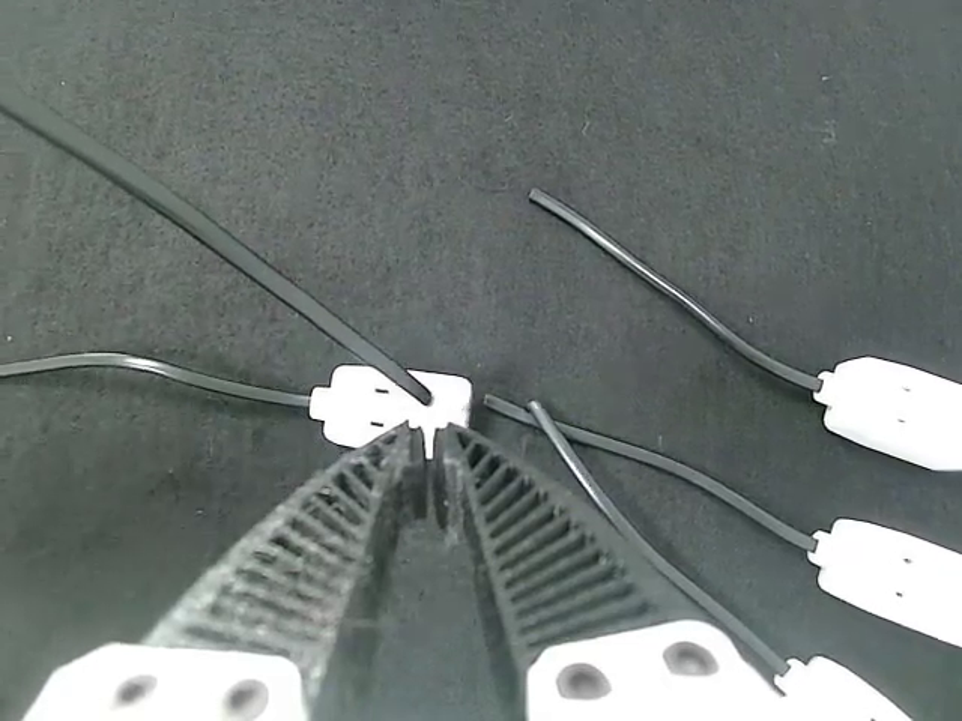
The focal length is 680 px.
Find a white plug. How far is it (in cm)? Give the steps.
Pixel: (899, 412)
Opposite edges: (880, 451), (908, 367)
Size in pixels = sqrt((908 - 880)^2 + (451 - 367)^2) = 89 px
Physical size ≈ 3.2 cm
Distance from the camera = focal length * physical size / size in pixels = 680 * 3.2 / 89 = 24.4 cm
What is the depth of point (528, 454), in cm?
25.3
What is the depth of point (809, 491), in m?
0.25
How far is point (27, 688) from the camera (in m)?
0.24
